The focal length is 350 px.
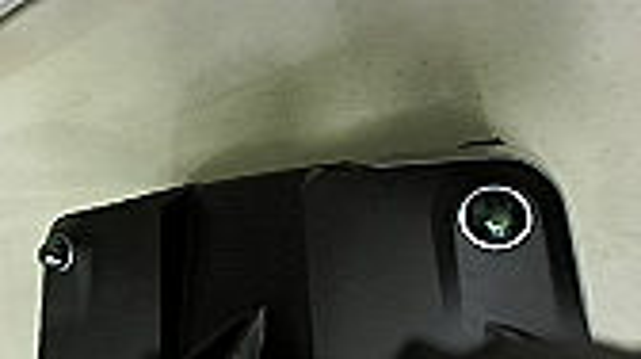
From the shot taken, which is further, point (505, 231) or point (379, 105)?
point (379, 105)

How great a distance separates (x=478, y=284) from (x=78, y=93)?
1001 mm

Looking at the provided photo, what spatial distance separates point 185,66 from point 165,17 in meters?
0.133

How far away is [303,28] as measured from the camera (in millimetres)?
667

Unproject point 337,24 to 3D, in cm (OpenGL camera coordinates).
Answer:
(3.4, 28.8, -64.4)

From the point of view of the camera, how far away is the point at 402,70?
60.3 centimetres

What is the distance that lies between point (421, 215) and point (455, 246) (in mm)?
38

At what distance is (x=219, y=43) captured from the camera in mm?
732

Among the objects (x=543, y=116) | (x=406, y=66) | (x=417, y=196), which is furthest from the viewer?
(x=406, y=66)

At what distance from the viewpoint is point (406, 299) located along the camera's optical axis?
1.018 feet

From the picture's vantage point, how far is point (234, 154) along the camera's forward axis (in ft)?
2.343

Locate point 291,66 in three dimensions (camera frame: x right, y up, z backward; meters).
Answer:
(-0.054, 0.219, -0.674)

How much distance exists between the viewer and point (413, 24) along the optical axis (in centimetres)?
59.8

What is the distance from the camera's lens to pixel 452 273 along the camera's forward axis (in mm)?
299

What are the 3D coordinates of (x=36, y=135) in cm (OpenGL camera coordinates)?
(-76.8, 11.8, -93.3)

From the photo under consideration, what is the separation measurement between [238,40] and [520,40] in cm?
52.0

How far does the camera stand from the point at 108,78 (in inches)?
33.14

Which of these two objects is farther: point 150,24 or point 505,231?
point 150,24

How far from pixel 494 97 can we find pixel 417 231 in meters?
0.355

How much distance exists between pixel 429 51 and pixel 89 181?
2.752ft

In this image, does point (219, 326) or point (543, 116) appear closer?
point (219, 326)

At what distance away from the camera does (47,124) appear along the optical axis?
0.918m

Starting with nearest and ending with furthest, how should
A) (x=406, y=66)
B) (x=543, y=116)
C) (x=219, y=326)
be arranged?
(x=219, y=326), (x=543, y=116), (x=406, y=66)
